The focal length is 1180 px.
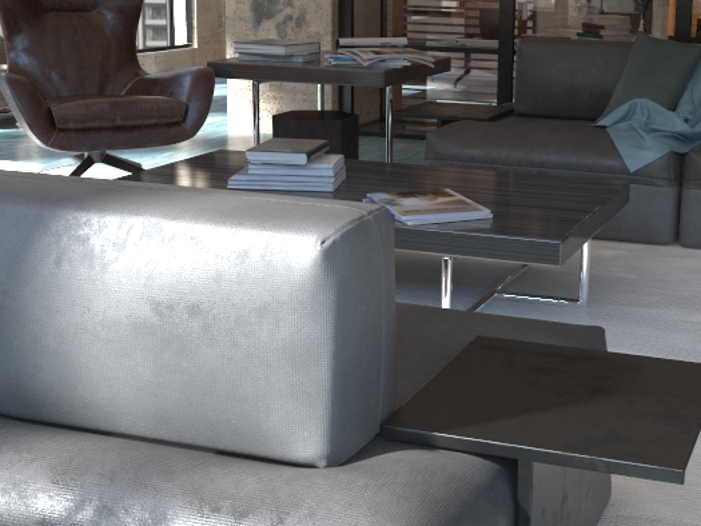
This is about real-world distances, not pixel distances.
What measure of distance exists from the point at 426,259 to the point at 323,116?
47.2 inches

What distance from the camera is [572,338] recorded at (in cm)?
205

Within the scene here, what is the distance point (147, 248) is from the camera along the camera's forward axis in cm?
158

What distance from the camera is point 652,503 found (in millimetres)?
2231

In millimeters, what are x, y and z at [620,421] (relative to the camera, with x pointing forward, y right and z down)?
(1623, 372, 219)

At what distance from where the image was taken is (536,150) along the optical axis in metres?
4.33

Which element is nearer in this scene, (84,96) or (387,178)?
(387,178)

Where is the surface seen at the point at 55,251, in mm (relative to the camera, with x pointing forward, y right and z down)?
(1629, -389, -17)

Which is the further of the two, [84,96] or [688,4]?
[688,4]

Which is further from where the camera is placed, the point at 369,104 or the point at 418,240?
the point at 369,104

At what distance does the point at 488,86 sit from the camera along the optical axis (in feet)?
23.0

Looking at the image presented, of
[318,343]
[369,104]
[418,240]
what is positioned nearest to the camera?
[318,343]

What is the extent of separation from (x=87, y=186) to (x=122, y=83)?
376 cm

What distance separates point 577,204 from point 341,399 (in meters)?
1.99

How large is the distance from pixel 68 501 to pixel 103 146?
3.32m

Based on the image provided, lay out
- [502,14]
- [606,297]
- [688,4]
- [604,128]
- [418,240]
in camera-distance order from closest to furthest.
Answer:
[418,240] → [606,297] → [604,128] → [688,4] → [502,14]

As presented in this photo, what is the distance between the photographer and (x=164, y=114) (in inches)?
188

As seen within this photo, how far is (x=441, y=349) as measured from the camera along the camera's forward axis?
6.49 feet

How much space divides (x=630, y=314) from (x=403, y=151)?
304 cm

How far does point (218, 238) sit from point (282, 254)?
9 centimetres

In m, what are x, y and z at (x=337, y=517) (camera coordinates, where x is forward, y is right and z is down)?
(1.41, -0.01, 0.30)

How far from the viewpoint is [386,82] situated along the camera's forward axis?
470 centimetres

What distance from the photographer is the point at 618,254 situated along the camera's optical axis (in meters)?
4.10
